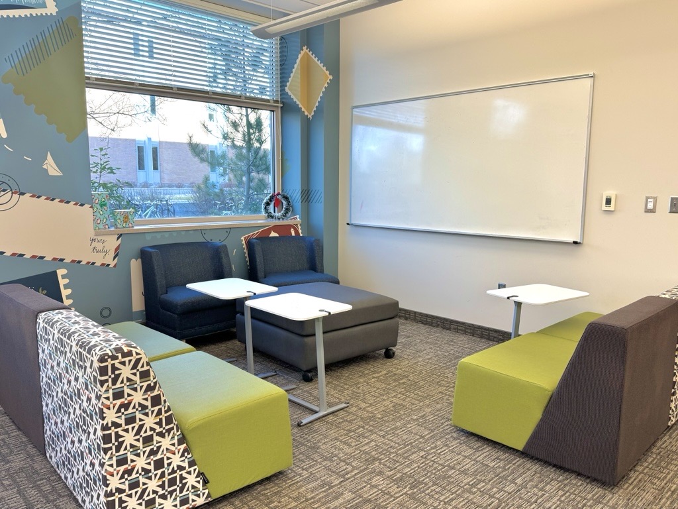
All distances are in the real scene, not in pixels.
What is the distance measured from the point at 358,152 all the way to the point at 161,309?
254 centimetres

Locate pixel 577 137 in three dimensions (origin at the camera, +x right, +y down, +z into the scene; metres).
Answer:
(1.74, -0.86, 3.82)

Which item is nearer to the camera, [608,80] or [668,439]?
[668,439]

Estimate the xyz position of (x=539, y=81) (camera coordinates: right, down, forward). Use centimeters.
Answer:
(154, -132, 398)

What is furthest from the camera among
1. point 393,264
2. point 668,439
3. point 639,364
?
point 393,264

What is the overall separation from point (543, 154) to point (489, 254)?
924 millimetres

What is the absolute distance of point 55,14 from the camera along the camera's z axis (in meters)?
3.87

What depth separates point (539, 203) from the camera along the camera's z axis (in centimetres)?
407

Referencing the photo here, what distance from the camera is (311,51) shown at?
17.9 ft

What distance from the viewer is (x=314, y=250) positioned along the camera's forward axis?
5215 millimetres

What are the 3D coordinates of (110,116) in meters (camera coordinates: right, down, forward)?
(-1.95, -1.17, 4.43)

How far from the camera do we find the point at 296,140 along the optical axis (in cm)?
555

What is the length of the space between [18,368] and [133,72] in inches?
113

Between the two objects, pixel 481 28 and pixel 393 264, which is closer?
pixel 481 28

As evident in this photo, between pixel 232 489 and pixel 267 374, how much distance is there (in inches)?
55.9

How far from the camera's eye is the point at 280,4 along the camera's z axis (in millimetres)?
5020

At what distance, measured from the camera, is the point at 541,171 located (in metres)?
4.04

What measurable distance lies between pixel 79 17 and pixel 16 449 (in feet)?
10.3

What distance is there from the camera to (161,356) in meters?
2.88

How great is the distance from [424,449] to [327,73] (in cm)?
402

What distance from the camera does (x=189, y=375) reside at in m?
2.54

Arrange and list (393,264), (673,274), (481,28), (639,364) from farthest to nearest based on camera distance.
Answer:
1. (393,264)
2. (481,28)
3. (673,274)
4. (639,364)

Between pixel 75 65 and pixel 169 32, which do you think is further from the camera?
pixel 169 32
